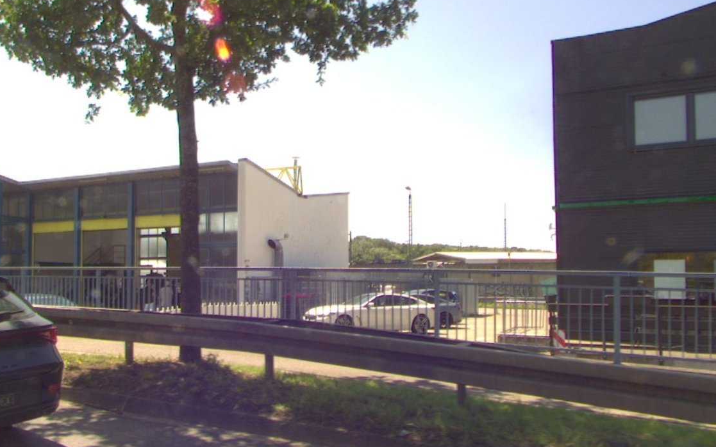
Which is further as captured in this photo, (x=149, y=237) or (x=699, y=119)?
(x=149, y=237)

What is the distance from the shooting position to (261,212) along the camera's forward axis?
25.2 metres

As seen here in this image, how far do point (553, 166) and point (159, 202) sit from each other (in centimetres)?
1643

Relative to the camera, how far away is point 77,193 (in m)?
27.2

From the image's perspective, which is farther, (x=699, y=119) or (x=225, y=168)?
(x=225, y=168)

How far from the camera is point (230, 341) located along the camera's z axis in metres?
6.12

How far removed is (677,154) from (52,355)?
46.6 feet

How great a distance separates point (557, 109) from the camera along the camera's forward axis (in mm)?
15952

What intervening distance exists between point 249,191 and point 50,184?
10.2 m

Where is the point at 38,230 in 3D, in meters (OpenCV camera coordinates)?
(-15.04, 0.30, 28.15)

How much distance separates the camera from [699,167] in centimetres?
1476

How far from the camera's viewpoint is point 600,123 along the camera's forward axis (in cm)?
1562

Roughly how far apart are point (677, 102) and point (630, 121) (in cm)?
100

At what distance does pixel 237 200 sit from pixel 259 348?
18526mm

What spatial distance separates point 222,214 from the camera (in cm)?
2449

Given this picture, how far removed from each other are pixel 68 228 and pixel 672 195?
23.7 m

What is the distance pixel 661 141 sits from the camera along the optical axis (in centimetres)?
1522

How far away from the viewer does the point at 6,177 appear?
2694 centimetres

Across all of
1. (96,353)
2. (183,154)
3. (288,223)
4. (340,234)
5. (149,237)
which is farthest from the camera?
(149,237)

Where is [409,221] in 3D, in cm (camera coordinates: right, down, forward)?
(441, -9, 5733)

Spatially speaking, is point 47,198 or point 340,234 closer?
point 47,198

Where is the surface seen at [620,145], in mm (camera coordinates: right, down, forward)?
(5961, -1720, 15341)

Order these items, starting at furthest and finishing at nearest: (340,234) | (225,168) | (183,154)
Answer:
(340,234)
(225,168)
(183,154)
